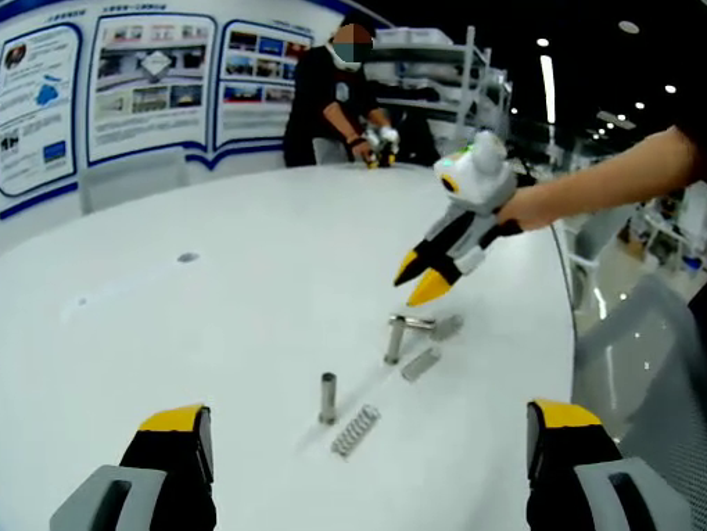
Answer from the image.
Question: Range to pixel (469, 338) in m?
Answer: 0.344 m

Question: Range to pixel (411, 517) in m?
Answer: 0.154 m

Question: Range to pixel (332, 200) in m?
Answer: 0.849 m

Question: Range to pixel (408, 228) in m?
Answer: 0.691 m

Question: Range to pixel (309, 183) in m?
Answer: 1.035 m

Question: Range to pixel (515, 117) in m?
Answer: 4.023 m

